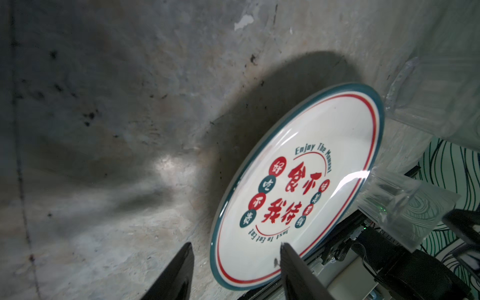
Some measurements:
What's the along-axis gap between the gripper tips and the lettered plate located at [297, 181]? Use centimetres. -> Approximately 7.0 centimetres.
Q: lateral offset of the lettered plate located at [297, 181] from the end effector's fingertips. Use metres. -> Right 0.060 metres.
